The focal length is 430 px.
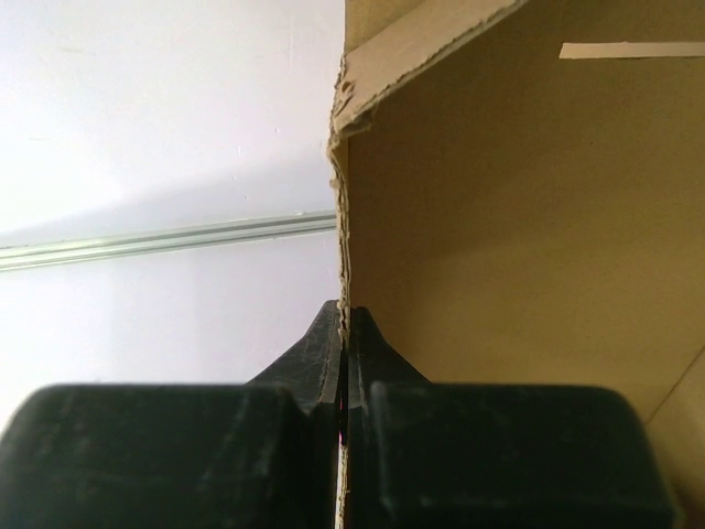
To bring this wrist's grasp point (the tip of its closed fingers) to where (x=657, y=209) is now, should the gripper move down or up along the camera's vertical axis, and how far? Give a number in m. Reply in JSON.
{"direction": "up", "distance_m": 0.041}

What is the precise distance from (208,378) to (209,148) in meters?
0.365

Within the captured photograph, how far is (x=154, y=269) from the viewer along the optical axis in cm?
76.2

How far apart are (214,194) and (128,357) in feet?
0.988

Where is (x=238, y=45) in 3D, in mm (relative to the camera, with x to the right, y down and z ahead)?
(-126, -237, 465)

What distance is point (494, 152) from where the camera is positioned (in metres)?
0.174

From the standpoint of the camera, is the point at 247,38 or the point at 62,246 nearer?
the point at 247,38

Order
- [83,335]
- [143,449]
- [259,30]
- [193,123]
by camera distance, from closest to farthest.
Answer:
[143,449]
[259,30]
[193,123]
[83,335]

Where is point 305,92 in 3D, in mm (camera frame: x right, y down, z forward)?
(-62, -219, 547)

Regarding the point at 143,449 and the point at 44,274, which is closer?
the point at 143,449

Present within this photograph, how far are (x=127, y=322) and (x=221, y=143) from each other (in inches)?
13.86

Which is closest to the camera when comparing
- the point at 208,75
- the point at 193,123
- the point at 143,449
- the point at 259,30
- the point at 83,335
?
the point at 143,449

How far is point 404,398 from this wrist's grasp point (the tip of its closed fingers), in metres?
0.115

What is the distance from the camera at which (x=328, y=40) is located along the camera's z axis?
483mm

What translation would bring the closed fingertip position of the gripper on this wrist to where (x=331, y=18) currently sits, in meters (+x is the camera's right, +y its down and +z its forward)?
(-0.022, -0.281, 0.309)

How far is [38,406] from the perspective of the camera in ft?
0.112

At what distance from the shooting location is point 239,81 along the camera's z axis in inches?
20.01

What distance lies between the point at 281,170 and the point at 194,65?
233 millimetres

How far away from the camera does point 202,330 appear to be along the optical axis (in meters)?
0.732

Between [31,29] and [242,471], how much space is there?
0.528 metres

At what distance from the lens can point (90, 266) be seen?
75.0 centimetres

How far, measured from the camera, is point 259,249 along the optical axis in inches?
31.61

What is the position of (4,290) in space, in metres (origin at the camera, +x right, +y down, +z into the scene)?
(-0.586, 0.044, 0.716)

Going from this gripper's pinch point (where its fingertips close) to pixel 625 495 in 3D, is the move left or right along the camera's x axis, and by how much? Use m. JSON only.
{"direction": "right", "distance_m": 0.022}

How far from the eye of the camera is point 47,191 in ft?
2.007

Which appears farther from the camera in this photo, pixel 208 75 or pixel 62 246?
pixel 62 246
